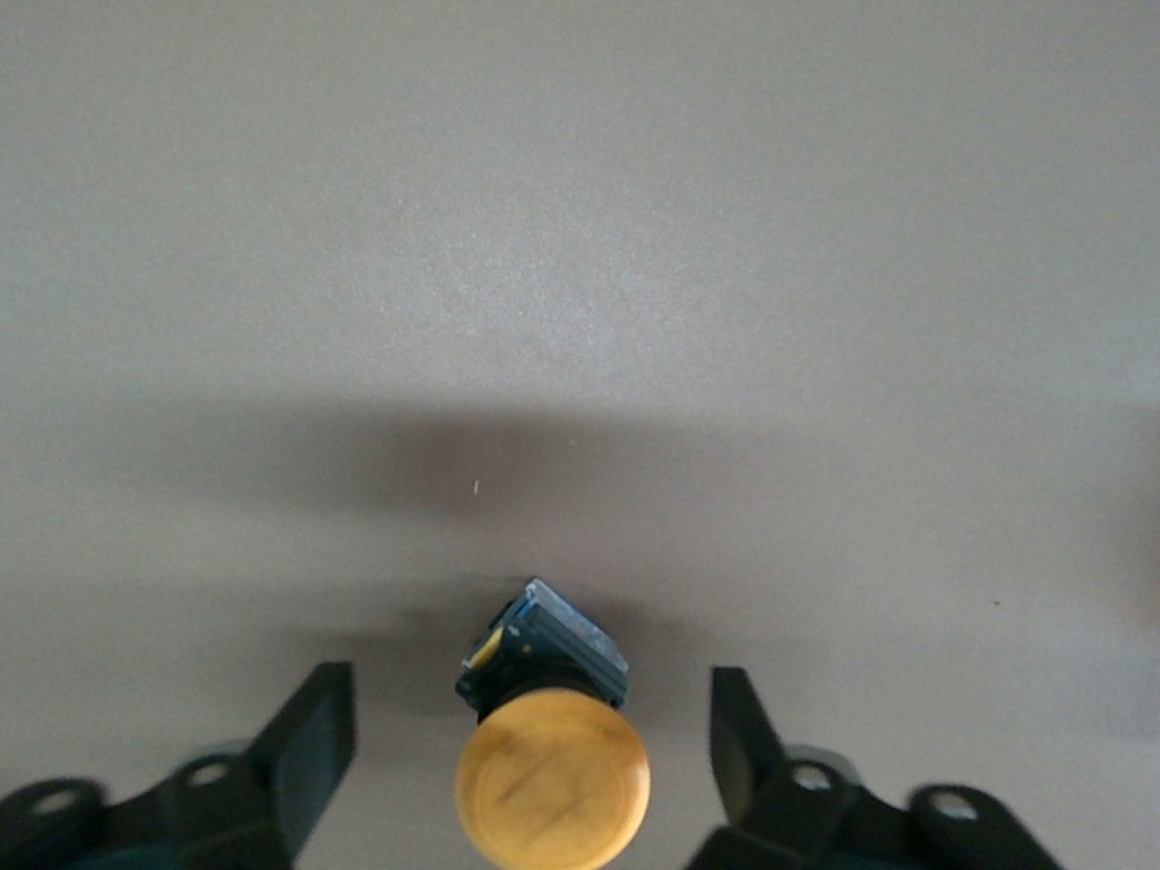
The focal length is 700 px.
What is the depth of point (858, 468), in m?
0.22
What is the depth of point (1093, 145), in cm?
21.7
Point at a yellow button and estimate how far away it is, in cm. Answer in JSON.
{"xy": [553, 769], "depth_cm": 13.3}
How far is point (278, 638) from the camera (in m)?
0.21
